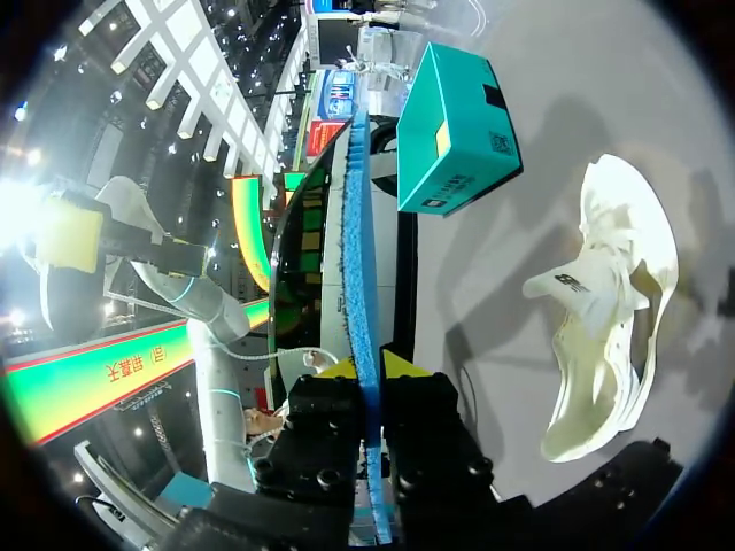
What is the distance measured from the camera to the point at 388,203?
2654mm

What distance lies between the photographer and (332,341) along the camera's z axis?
245.7cm

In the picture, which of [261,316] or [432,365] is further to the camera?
[261,316]

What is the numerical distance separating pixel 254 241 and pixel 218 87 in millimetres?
4395

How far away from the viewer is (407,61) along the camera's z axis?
3.261 meters

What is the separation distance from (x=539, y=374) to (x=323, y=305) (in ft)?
7.753

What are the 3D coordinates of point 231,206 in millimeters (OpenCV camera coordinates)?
(-3923, -1624, 5825)

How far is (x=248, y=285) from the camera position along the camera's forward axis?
6.162 meters

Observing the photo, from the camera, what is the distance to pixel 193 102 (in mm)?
3419

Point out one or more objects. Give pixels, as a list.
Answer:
- shoe (597, 333)
- insole (362, 264)

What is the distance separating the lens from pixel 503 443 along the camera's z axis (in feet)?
1.011

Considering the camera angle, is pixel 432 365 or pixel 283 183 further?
pixel 283 183

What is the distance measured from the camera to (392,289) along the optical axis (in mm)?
2590

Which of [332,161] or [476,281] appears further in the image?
[332,161]

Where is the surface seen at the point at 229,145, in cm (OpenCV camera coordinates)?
(-400.4, -332.9, 534.4)

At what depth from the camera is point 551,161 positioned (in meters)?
0.261

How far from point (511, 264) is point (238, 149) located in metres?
7.352

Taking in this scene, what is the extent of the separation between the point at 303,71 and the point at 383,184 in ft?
22.128
